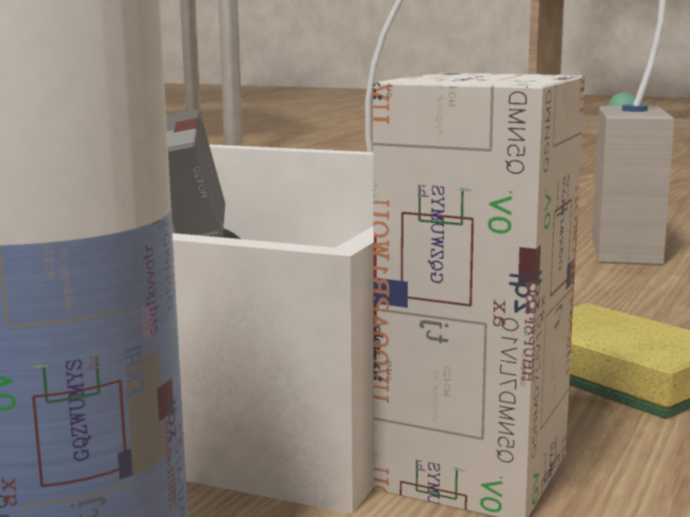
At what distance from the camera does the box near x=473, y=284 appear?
Maybe 408 mm.
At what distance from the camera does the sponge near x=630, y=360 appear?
Maybe 542 mm.
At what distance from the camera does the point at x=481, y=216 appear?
Maybe 400 mm.
